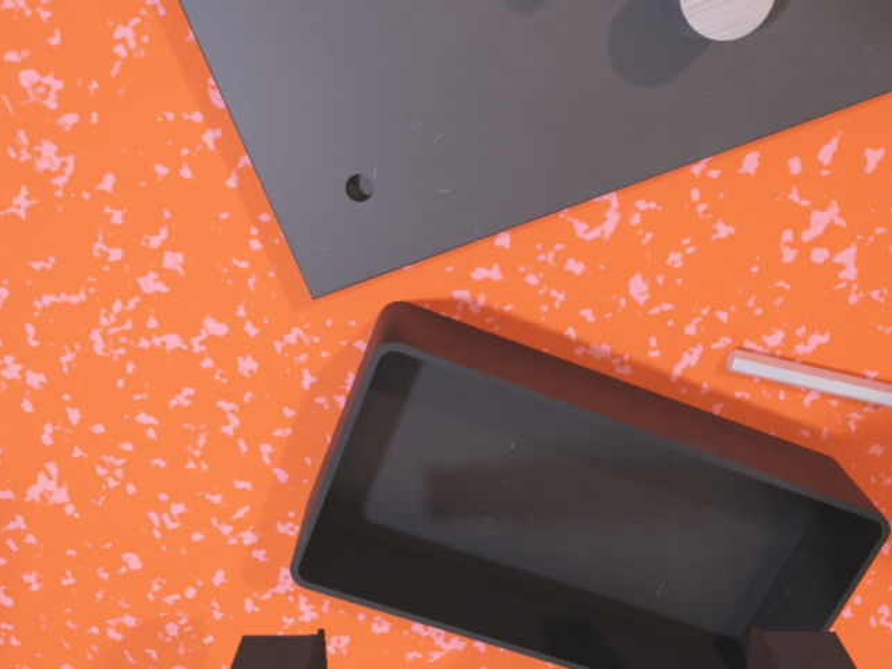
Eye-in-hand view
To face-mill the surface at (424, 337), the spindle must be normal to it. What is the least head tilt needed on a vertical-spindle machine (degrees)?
90
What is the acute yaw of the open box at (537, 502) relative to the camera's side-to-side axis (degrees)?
21
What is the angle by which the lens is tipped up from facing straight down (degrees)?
20
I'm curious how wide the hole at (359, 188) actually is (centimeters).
0.6
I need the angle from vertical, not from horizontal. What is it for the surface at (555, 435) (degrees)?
90
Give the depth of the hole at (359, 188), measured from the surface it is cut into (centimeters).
0.5
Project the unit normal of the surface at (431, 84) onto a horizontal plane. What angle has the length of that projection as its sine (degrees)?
0
